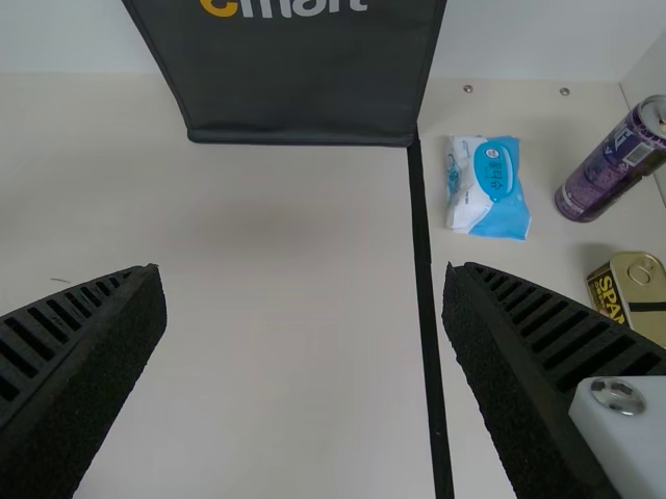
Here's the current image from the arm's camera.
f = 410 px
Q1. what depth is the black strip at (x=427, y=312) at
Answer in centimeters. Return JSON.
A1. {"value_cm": 44.7}

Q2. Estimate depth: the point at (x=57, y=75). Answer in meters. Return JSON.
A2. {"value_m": 0.581}

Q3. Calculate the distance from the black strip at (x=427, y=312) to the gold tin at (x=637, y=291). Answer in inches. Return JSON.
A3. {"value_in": 8.4}

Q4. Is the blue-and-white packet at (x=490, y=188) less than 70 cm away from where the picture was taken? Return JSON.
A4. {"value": true}

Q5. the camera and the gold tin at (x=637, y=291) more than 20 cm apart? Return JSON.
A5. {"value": true}

